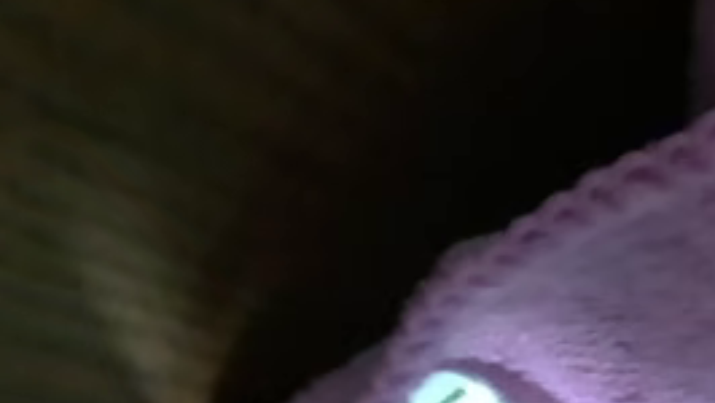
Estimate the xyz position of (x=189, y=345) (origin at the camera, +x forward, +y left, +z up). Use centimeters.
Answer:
(8.1, 1.5, -1.3)

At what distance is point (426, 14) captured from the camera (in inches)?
2.87

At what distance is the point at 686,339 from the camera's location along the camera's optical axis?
0.096 m

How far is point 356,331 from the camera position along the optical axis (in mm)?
90

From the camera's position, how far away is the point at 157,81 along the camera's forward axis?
2.60 inches

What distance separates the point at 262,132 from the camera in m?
0.072

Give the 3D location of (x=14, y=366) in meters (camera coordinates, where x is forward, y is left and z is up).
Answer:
(0.074, 0.028, -0.014)

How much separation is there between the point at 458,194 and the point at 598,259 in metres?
0.015

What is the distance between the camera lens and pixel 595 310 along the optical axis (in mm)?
88

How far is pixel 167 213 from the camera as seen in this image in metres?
0.073

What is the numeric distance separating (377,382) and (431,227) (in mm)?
16

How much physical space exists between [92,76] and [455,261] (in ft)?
0.115

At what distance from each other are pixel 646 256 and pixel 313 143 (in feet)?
0.115

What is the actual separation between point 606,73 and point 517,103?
1.0 centimetres

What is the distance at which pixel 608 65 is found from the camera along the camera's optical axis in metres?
0.085

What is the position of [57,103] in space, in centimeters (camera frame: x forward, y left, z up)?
(6.4, 2.1, 0.7)

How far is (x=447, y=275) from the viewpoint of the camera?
8.0 centimetres
